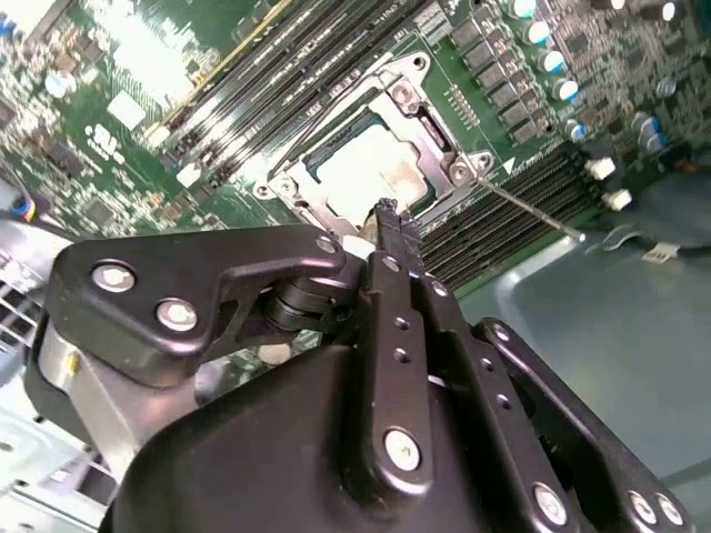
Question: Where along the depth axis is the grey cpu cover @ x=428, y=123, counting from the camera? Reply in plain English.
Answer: The range from the camera to the grey cpu cover @ x=428, y=123 is 19.9cm.

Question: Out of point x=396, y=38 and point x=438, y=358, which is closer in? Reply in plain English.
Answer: Of point x=396, y=38 and point x=438, y=358, the lower depth value goes to point x=438, y=358.

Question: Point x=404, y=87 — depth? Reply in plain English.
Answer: The scene depth at point x=404, y=87 is 18.9cm.

